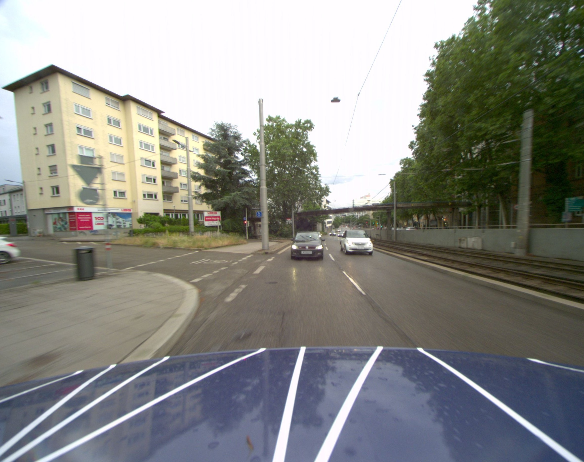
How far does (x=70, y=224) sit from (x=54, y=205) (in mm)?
3349

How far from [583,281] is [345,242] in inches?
396

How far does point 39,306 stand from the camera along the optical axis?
555 cm

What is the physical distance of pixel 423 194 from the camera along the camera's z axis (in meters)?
49.0

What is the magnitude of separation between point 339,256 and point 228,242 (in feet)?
36.7

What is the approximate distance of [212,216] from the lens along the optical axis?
36319 mm

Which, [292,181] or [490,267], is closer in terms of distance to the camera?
[490,267]

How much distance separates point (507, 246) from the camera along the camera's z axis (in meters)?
13.4

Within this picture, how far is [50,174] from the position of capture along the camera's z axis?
33.1m

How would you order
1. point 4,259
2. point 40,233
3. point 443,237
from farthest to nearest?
point 40,233 → point 443,237 → point 4,259

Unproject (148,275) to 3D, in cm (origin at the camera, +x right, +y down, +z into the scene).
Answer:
(-548, 171, 906)

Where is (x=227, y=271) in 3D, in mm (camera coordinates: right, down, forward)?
(-2574, 1642, 9275)

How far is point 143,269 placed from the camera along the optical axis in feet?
34.2

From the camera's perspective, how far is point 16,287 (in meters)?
8.02

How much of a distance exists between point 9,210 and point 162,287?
8808 centimetres

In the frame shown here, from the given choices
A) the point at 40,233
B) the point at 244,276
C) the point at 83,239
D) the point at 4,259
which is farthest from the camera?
the point at 40,233

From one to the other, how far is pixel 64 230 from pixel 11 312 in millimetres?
38344

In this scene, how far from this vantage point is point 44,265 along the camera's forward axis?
1190 cm

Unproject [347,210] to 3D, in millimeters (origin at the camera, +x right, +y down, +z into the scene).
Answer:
(11489, -4234, 45570)

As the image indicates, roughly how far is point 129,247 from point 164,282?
15.3m

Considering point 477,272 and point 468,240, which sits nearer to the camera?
point 477,272

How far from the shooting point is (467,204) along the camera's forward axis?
129ft
